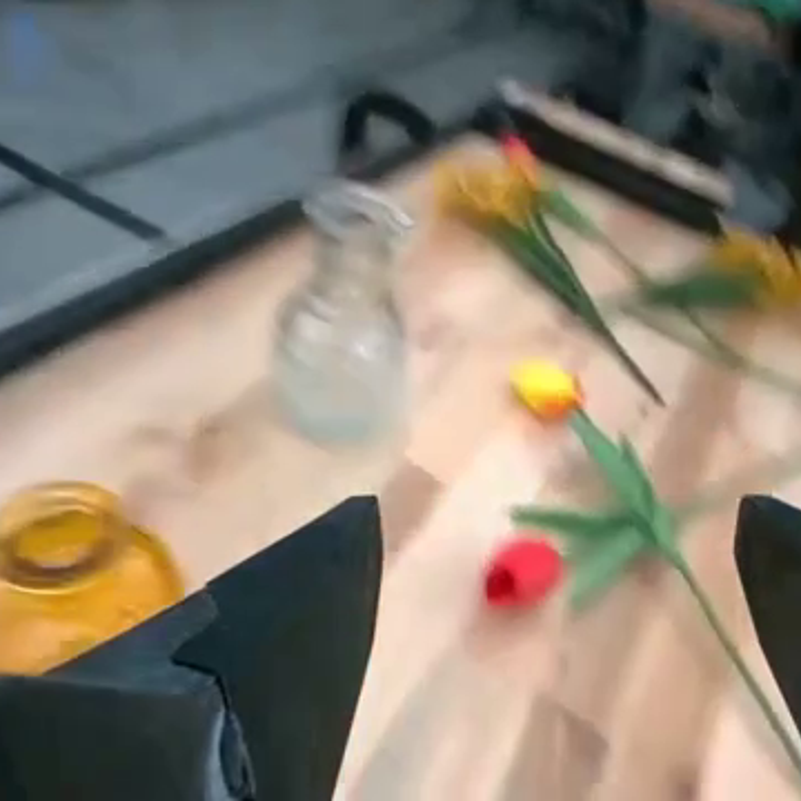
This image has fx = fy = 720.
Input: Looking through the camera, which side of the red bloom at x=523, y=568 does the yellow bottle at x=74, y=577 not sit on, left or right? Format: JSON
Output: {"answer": "right"}
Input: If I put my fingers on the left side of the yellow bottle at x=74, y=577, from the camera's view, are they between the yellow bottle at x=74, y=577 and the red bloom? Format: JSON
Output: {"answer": "no"}
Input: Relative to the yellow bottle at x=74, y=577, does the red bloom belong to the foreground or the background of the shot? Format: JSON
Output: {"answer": "the background"}
